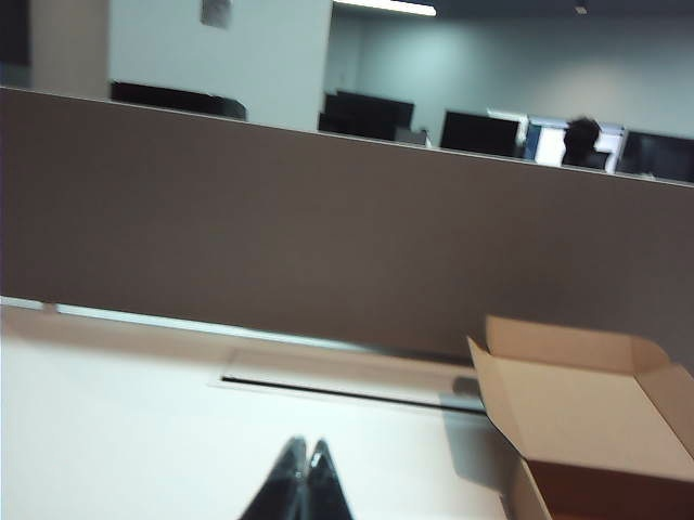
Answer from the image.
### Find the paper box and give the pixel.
(592,417)

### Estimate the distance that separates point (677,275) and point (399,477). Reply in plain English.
Point (677,275) and point (399,477) sit about 53.7 cm from each other.

